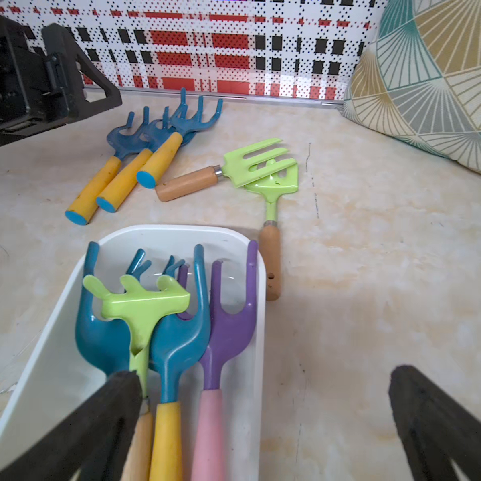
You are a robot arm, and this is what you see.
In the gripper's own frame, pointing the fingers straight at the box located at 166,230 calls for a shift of 9.4 cm to the left and 2.2 cm down.
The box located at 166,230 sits 19.4 cm from the gripper's fingertips.
